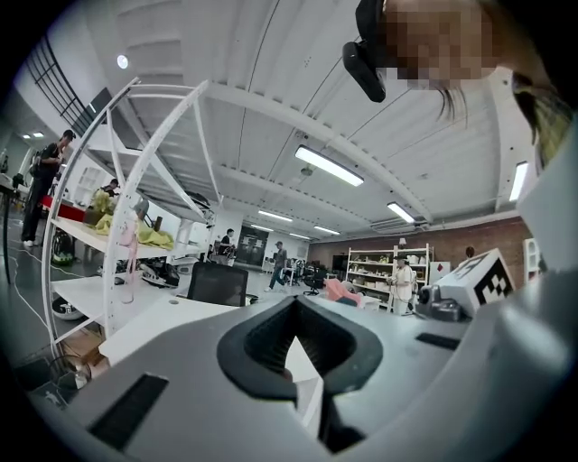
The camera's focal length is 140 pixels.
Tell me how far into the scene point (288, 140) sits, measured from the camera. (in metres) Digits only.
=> 1.96
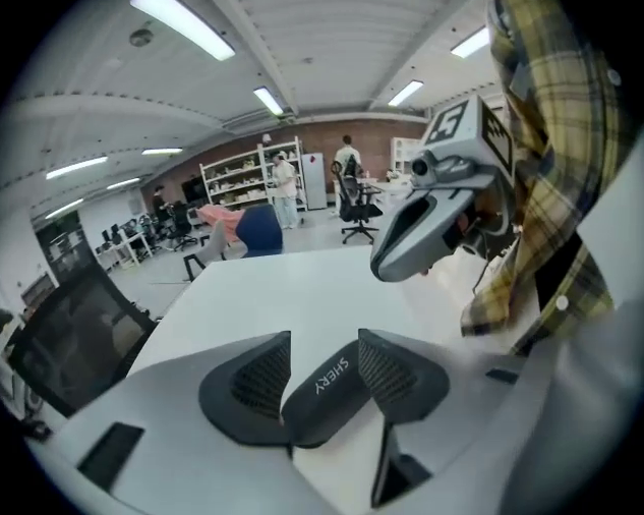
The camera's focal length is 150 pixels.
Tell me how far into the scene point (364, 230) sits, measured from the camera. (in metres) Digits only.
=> 2.23
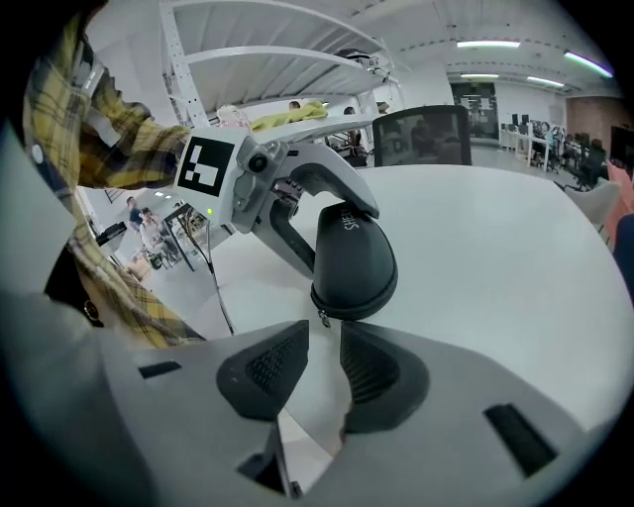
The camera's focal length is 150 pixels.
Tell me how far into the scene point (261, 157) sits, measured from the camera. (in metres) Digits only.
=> 0.11
